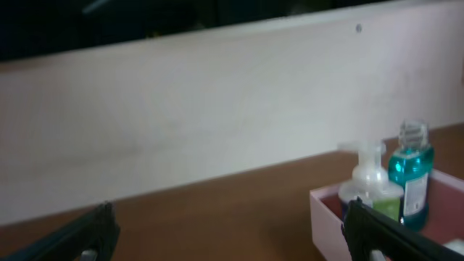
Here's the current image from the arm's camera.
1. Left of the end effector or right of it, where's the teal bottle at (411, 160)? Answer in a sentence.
Compared with the jaws, the teal bottle at (411, 160) is off to the right.
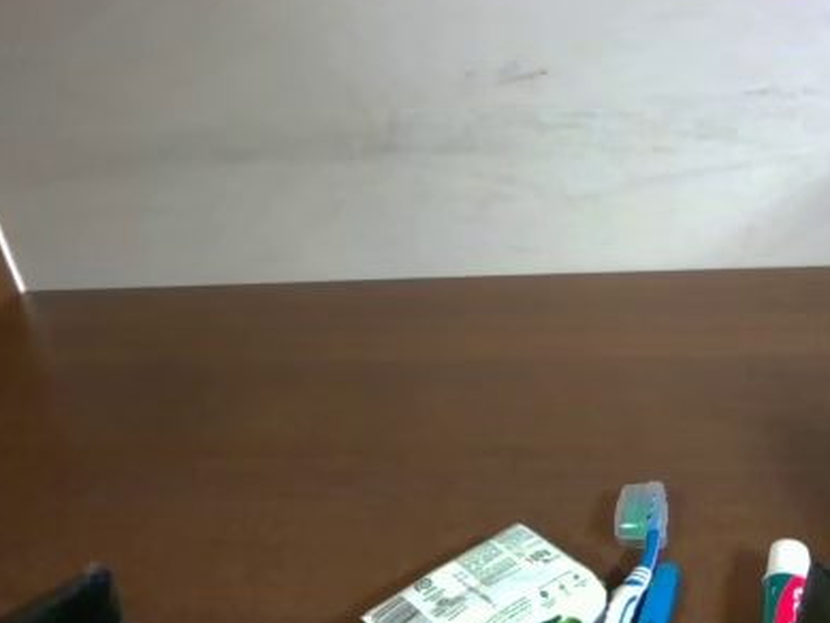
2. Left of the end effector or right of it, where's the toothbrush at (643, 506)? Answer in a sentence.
Compared with the jaws, the toothbrush at (643, 506) is off to the right.
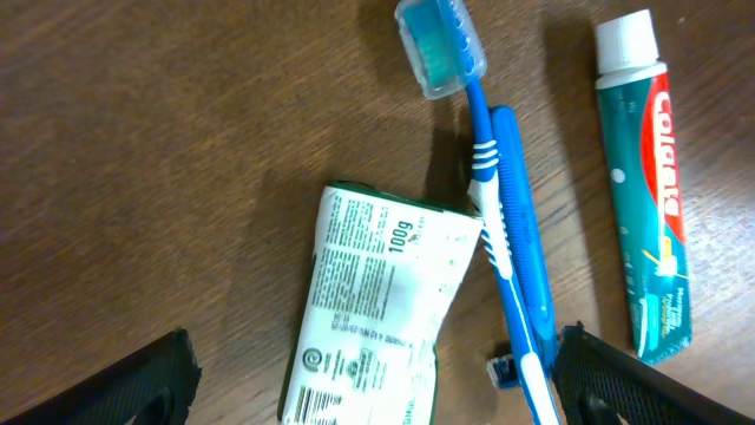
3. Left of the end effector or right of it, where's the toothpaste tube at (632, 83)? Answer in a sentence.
Compared with the jaws, the toothpaste tube at (632, 83) is off to the right.
